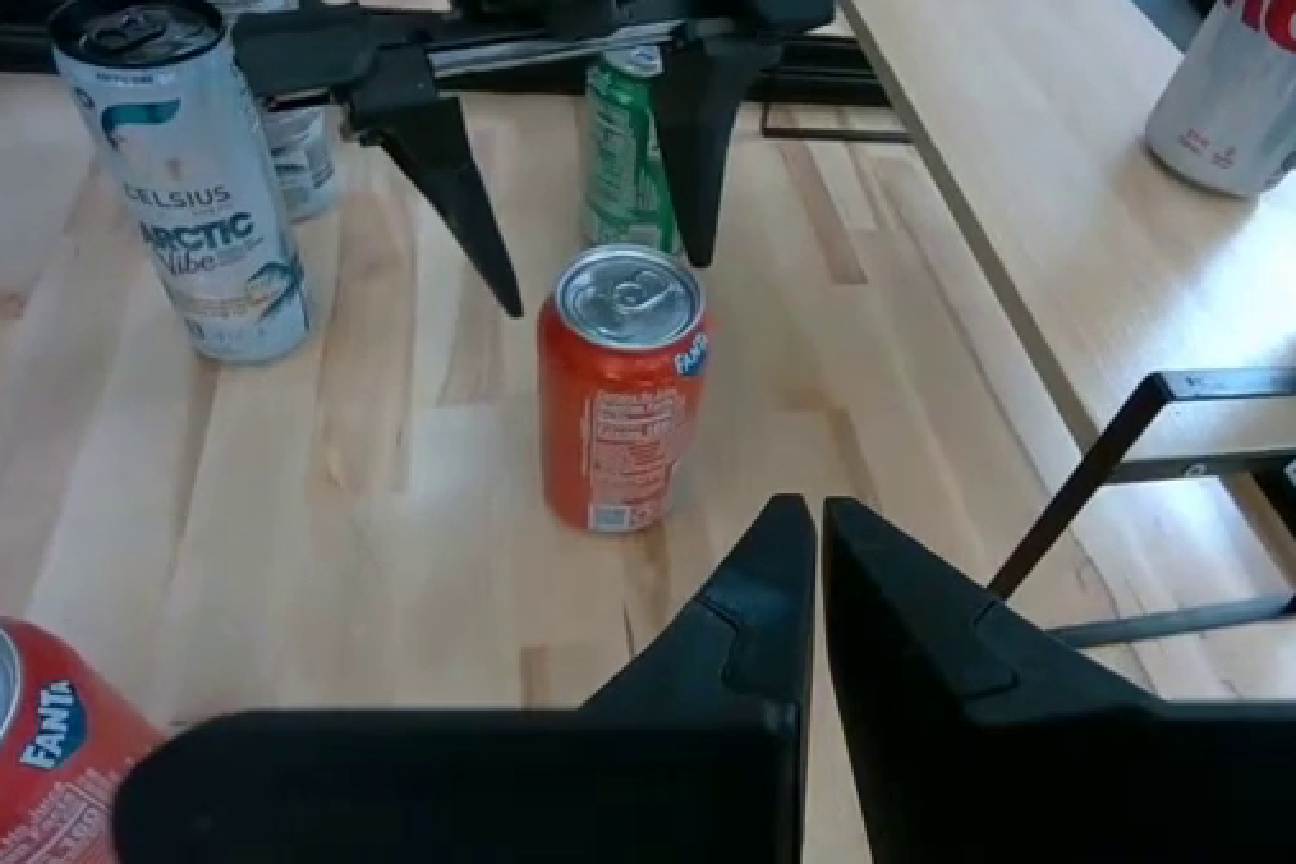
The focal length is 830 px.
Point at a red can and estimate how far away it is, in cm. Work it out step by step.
Position in the image: (619, 318)
Edge pixels: (540, 388), (701, 388)
Size in pixels = 701 - 540 = 161 px
True size ≈ 6.0 cm
Distance = focal length * true size / size in pixels = 830 * 6.0 / 161 = 30.9 cm
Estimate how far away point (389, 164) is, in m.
0.516
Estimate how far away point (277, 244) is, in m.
0.366
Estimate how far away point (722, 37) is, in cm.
28.0
